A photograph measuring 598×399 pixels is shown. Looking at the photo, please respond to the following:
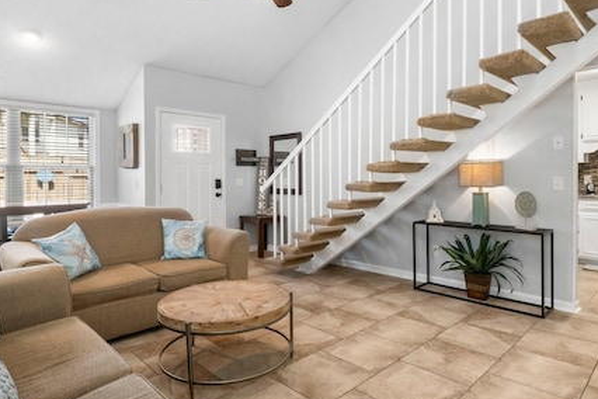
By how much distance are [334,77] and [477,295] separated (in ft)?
10.6

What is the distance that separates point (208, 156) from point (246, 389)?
4.02 m

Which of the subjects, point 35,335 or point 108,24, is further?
point 108,24

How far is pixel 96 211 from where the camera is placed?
11.4 ft

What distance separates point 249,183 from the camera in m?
6.28

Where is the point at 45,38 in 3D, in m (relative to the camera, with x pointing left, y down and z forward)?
(2.70, -1.73, 4.27)

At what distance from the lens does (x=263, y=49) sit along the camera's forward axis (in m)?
5.49

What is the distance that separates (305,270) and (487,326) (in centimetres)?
225

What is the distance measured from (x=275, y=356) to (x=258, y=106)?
4.50m

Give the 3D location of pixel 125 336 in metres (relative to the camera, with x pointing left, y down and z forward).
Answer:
(1.28, 1.00, 3.05)

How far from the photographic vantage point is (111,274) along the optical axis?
3.08 metres

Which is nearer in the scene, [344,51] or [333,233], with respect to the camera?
[333,233]

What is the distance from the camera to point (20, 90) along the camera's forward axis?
195 inches

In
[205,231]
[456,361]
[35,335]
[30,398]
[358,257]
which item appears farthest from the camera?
[358,257]

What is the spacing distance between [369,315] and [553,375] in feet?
4.52

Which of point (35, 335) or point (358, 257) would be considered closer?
point (35, 335)

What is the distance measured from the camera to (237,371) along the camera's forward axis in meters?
2.50

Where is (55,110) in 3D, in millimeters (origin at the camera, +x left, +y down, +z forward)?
(3272, -1213, 5419)

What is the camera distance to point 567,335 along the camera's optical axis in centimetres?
293

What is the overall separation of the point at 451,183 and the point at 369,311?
5.28ft

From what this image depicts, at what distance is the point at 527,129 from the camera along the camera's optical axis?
11.6ft

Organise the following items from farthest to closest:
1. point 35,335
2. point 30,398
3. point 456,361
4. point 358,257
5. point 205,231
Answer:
1. point 358,257
2. point 205,231
3. point 456,361
4. point 35,335
5. point 30,398

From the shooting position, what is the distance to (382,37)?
4774mm
